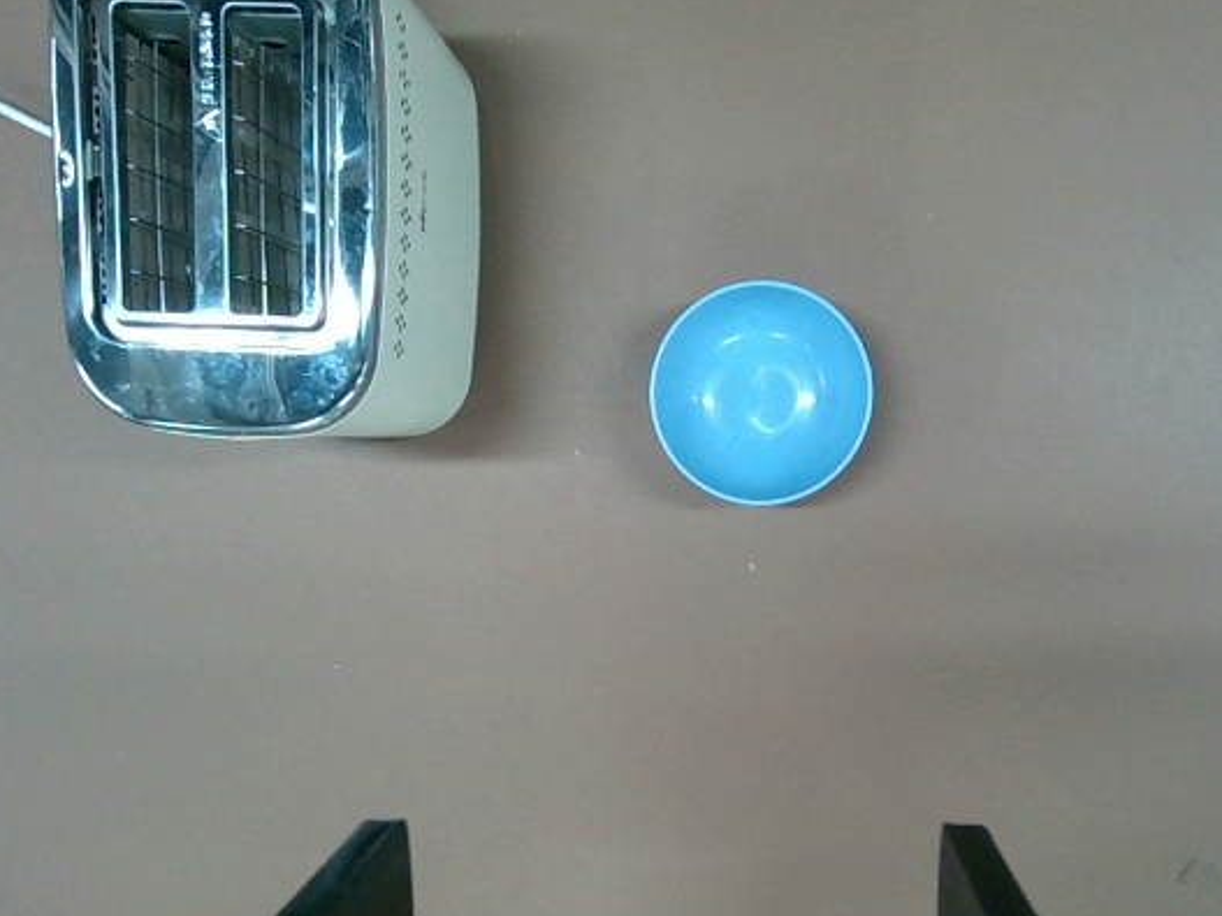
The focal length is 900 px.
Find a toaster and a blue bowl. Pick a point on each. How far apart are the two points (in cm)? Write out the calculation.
Toaster: pixel (260, 200), depth ≈ 44.2 cm
Blue bowl: pixel (764, 393), depth ≈ 57.8 cm
Difference across the image ≈ 26.5 cm
Depth difference = 57.8 - 44.2 = 13.6 cm
Total distance = √(difference across the image² + depth difference²) = √(26.5² + 13.6²) = 29.8 cm
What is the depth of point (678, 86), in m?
0.583
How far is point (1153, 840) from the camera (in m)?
0.626
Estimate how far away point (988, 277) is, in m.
0.591
